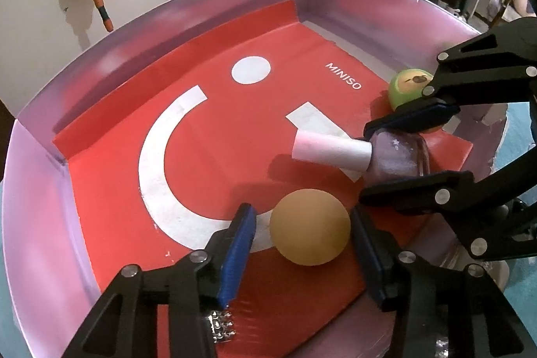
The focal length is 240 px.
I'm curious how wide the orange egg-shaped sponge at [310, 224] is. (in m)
0.036 m
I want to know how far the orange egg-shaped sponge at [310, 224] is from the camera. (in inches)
4.0 in
